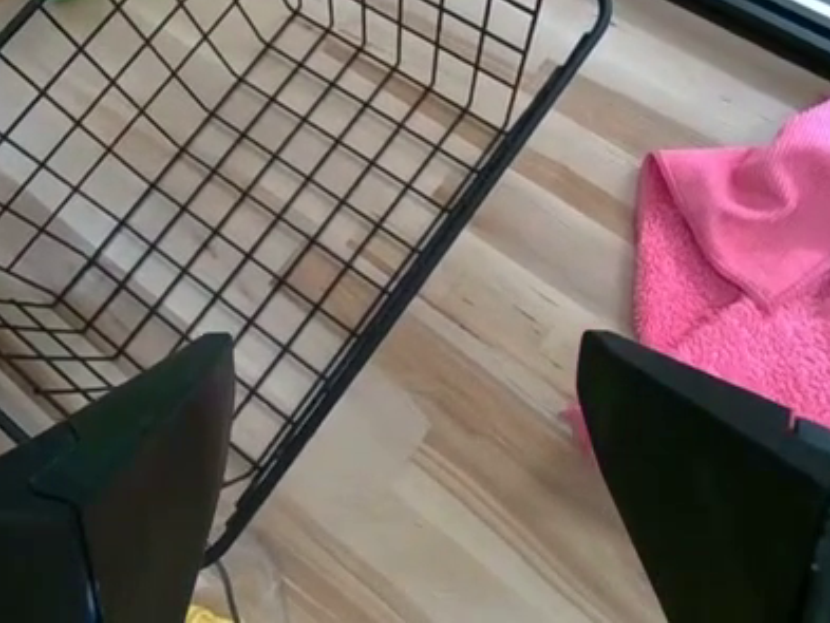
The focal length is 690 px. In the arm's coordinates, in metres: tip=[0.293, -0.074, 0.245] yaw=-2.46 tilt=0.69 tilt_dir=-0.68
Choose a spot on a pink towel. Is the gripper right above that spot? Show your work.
Pink towel: pixel (793, 243)
Spot straight below the gripper: (456, 437)
Gap right in the picture ≈ 0.166 m
Gap up in the picture ≈ 0.089 m
Picture right, in the arm's axes = (cos(yaw), sin(yaw)) = (cos(-2.46), sin(-2.46)) = (-0.777, -0.630)
Picture up, in the arm's axes = (-sin(yaw), cos(yaw)) = (0.630, -0.777)
Move = gap right × picture right + gap up × picture up = 0.166 × (-0.777, -0.630) + 0.089 × (0.630, -0.777) = (-0.073, -0.174) m
Target = tip + move = (0.293, -0.074) + (-0.073, -0.174) = (0.220, -0.248) m
Length of the move = √((-0.073)² + (-0.174)²) = 0.189 m
Lined up (within 0.02 m)? 0.189 ≥ 0.02, so no
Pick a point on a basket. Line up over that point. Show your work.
Basket: pixel (235, 180)
Spot straight below the gripper: (456, 437)
Gap right in the picture ≈ -0.124 m
Gap up in the picture ≈ 0.147 m
Picture right, in the arm's axes = (cos(yaw), sin(yaw)) = (cos(-2.46), sin(-2.46)) = (-0.777, -0.630)
Picture up, in the arm's axes = (-sin(yaw), cos(yaw)) = (0.630, -0.777)
Move = gap right × picture right + gap up × picture up = -0.124 × (-0.777, -0.630) + 0.147 × (0.630, -0.777) = (0.189, -0.036) m
Target = tip + move = (0.293, -0.074) + (0.189, -0.036) = (0.482, -0.110) m
Length of the move = √(0.189² + (-0.036)²) = 0.192 m
Already lined up (within 0.02 m)? 0.192 ≥ 0.02, so no
